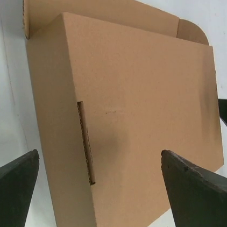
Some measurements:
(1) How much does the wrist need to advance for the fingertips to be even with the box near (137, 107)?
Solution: 5.6 cm
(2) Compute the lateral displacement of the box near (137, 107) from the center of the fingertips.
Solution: 3.5 cm to the right
